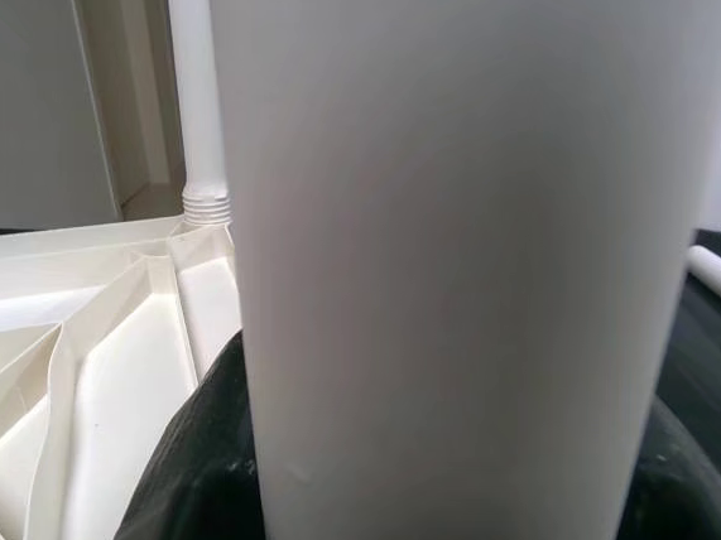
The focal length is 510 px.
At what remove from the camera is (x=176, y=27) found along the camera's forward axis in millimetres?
432

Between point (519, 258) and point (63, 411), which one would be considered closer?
point (519, 258)

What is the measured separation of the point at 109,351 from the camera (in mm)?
325

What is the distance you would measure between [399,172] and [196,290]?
36.6 centimetres

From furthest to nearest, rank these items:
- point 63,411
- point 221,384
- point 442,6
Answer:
point 63,411, point 221,384, point 442,6

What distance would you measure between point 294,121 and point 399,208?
0.013m

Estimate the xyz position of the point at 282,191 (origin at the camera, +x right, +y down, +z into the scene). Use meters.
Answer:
(-0.008, -0.008, 0.053)

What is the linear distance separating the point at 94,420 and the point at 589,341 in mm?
282

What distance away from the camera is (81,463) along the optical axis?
24.4cm

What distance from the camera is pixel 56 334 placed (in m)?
0.331

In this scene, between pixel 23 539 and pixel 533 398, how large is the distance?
23.5 cm

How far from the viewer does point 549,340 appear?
0.052 metres

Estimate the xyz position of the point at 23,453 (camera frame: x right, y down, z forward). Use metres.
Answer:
(-0.165, 0.090, 0.249)

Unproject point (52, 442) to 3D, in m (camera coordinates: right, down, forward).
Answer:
(-0.153, 0.085, 0.252)

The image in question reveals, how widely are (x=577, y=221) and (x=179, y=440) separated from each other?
0.165ft

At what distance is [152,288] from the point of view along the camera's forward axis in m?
0.387

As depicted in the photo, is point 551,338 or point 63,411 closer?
point 551,338

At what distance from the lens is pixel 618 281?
5.2 cm

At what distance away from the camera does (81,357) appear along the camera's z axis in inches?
12.57

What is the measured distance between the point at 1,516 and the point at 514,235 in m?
0.261

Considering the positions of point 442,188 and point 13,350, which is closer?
point 442,188

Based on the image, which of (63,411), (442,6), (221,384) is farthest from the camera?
(63,411)

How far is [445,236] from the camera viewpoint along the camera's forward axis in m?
0.049
